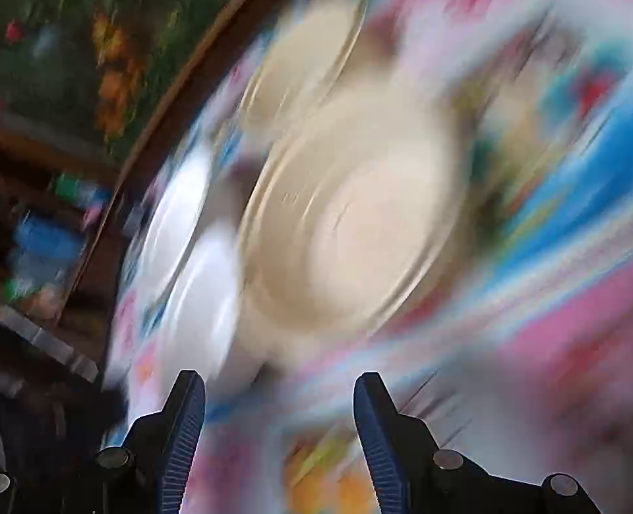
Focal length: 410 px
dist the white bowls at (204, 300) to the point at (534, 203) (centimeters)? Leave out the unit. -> 24
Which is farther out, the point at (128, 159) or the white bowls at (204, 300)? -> point at (128, 159)
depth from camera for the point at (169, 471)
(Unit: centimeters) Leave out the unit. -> 7
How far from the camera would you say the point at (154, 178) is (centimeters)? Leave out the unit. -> 74
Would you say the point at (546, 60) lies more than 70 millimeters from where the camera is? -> yes
